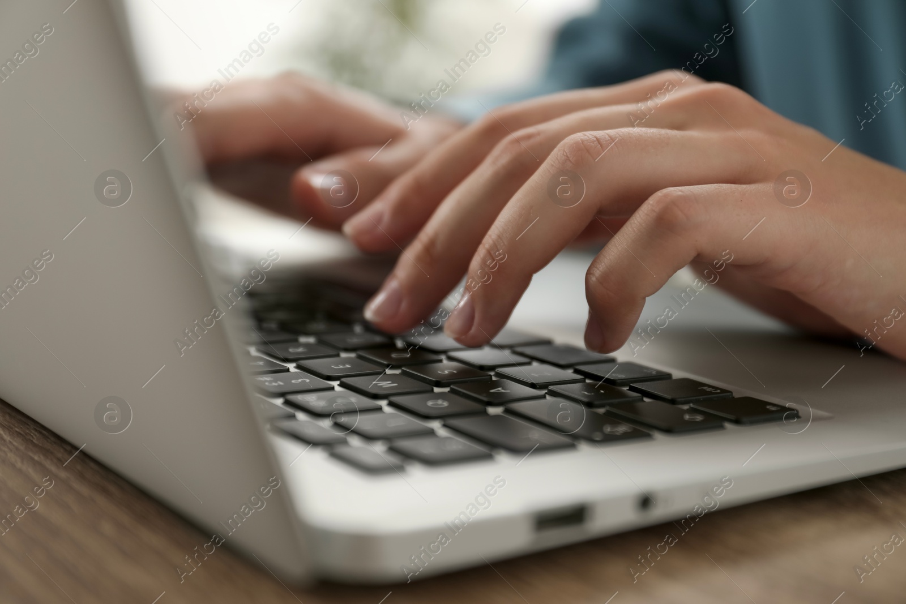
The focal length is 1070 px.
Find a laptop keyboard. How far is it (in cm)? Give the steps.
Pixel: (463, 391)
Edges: (250, 373), (789, 418)
Apparent size = √((789 - 250)² + (418 - 373)²) = 541 px
Physical size ≈ 11.5 cm
Depth = focal length × physical size / apparent size = 1070 × 11.5 / 541 = 22.7 cm
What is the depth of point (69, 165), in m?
0.191
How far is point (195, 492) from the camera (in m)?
0.176
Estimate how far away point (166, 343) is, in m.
0.178
